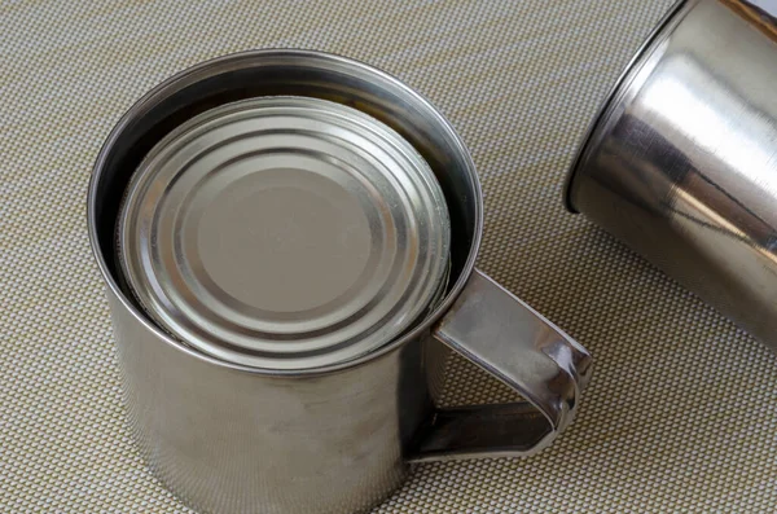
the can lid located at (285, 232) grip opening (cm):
7.5
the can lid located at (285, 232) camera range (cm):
39.6
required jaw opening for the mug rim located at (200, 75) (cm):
8.9
